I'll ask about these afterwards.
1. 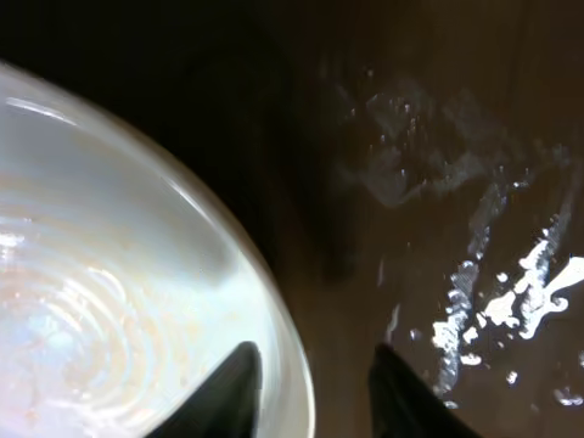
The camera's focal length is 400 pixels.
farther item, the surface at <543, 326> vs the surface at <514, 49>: The surface at <543, 326>
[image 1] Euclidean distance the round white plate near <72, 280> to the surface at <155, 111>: 58 mm
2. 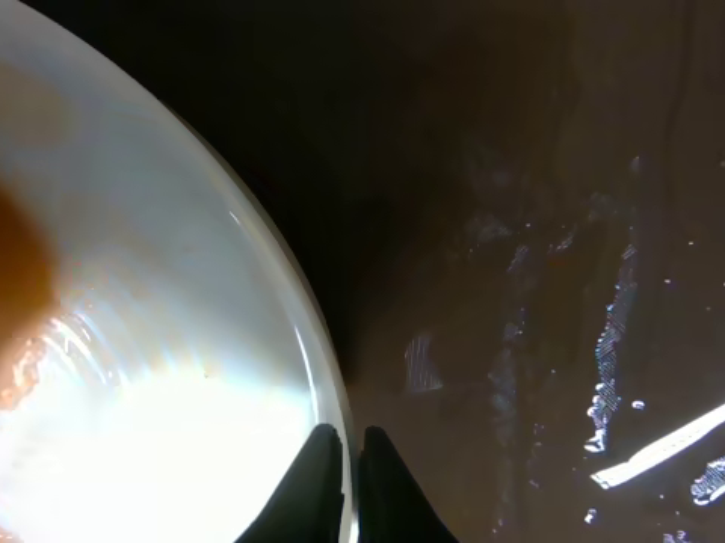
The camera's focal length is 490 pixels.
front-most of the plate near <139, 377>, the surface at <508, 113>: The surface at <508, 113>
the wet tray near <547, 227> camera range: 93 mm
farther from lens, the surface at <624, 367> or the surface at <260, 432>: The surface at <260, 432>
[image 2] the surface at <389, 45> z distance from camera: 87 mm
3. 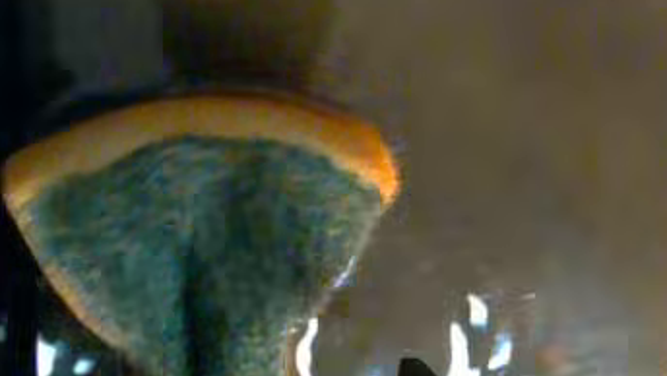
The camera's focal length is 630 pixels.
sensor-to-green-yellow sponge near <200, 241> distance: 91 mm
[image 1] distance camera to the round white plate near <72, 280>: 120 mm
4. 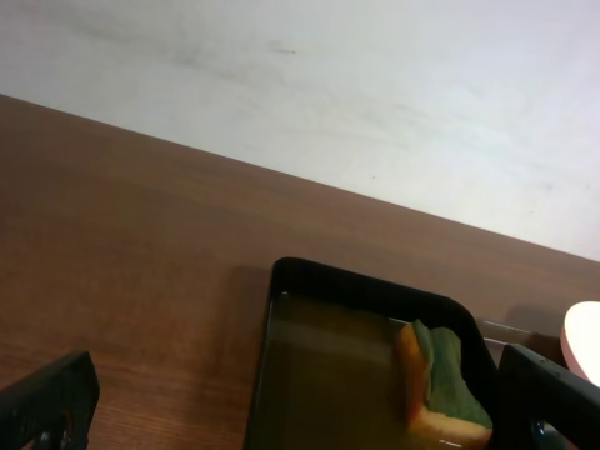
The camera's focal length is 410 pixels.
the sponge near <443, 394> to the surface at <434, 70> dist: 429 mm
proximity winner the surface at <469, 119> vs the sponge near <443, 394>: The sponge near <443, 394>
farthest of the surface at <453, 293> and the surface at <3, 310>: The surface at <453, 293>
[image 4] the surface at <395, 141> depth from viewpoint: 602 mm
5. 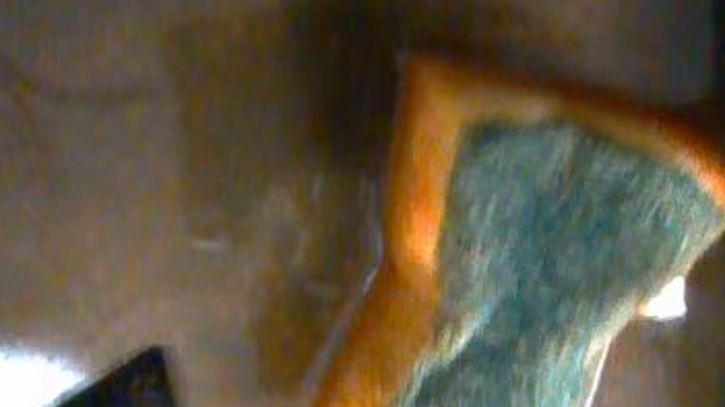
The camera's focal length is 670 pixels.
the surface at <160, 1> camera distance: 112 mm
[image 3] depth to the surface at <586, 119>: 116 mm
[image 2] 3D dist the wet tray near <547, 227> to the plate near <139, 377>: 103 mm
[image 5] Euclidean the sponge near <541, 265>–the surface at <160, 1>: 74 mm
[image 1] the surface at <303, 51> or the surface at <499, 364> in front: The surface at <303, 51>
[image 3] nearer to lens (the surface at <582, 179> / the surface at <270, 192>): The surface at <270, 192>
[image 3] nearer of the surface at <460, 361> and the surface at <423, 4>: The surface at <423, 4>
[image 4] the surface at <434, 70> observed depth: 552 mm
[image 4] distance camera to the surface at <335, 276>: 369 mm
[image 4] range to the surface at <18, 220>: 362 mm
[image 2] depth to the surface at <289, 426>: 119 mm
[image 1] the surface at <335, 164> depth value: 100 mm
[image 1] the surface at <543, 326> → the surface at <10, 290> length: 159 mm
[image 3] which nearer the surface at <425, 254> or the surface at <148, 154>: The surface at <148, 154>
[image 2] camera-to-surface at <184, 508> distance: 132 mm
